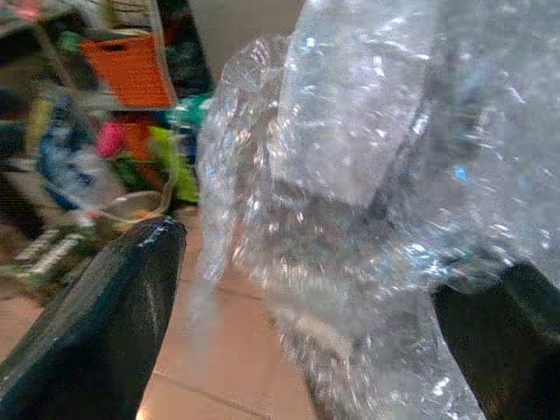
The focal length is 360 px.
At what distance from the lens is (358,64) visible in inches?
3.49

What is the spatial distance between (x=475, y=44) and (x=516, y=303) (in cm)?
5.9

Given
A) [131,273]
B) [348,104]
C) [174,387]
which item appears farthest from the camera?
[174,387]

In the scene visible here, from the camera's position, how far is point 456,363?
0.09 metres

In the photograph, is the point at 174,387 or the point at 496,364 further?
the point at 174,387

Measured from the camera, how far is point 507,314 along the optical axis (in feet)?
0.23

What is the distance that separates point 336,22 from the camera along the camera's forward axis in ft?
0.30

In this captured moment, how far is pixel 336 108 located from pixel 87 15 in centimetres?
120.3

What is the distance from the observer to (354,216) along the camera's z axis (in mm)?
97

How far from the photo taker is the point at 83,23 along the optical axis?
1.03 metres

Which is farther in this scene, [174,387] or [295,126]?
[174,387]

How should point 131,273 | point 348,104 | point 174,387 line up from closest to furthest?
point 131,273 < point 348,104 < point 174,387

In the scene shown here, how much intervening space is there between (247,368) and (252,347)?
0.05 metres

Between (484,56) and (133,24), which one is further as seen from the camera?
(133,24)

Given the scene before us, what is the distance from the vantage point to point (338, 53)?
91mm

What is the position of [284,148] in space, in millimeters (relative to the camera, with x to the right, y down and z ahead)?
(1, -16, 98)

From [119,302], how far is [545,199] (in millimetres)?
96

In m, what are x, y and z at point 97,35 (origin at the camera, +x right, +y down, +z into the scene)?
(-0.509, -0.478, 0.992)

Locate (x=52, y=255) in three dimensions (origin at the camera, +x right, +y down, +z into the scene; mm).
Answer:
(-676, 148, 1058)

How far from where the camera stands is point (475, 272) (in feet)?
0.25

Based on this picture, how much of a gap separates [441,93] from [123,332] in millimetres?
87

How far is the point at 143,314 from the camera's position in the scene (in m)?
0.07

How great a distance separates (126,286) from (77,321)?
0.01 meters
